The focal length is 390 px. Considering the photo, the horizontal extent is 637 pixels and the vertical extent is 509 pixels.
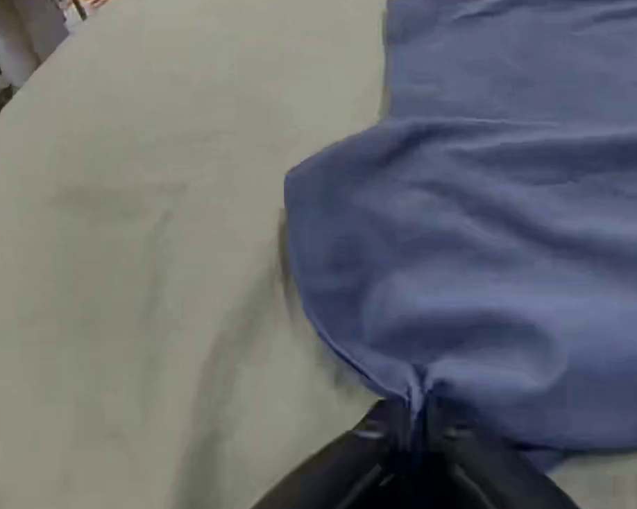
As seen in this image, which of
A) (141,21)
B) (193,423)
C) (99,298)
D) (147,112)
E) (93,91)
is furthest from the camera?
(141,21)

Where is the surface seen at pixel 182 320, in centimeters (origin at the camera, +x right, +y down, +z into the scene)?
(-5.9, 2.8, 16.5)

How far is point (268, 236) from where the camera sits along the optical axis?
17.6 cm

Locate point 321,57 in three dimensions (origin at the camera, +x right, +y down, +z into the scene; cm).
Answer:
(-0.3, -13.7, 25.4)

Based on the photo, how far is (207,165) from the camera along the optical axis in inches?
8.70

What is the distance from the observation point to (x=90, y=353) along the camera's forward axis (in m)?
0.18

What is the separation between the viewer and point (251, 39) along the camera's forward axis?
1.033ft

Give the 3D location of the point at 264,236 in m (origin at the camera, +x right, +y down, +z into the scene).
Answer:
(-0.024, -0.008, 0.177)

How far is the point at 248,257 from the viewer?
17.1cm

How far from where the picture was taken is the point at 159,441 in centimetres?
14.0

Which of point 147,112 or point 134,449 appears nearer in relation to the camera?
point 134,449

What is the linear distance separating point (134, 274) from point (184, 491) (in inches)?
4.22

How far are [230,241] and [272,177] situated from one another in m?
0.04

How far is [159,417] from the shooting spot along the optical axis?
145 mm

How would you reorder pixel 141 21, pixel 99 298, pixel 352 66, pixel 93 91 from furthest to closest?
pixel 141 21 → pixel 93 91 → pixel 352 66 → pixel 99 298

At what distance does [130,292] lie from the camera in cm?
18.7

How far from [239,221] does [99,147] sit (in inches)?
7.83

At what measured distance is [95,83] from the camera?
0.42m

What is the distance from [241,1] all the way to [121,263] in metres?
0.36

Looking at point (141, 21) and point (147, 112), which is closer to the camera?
point (147, 112)

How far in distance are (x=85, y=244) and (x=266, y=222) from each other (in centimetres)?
13.2

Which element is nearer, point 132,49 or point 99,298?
point 99,298

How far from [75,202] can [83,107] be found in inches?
7.59
